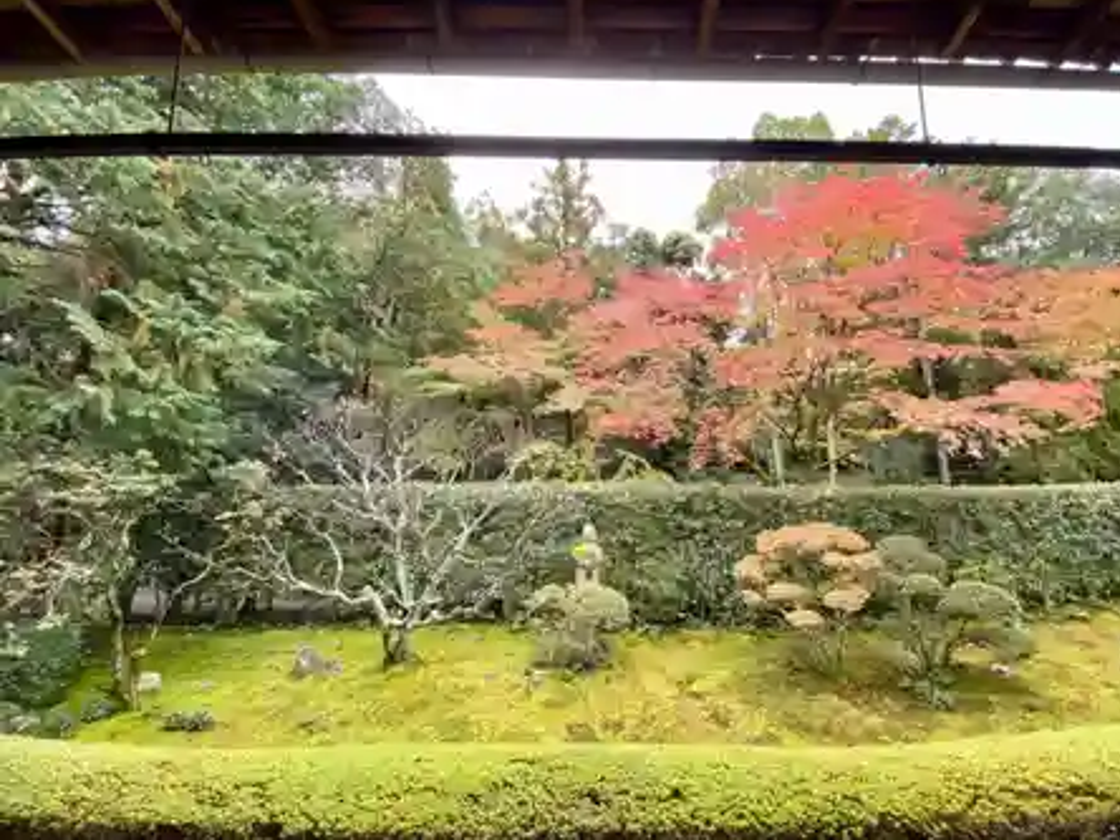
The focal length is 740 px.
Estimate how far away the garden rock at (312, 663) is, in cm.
549.2
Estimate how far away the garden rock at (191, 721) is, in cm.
471.9
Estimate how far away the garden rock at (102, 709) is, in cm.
489.1
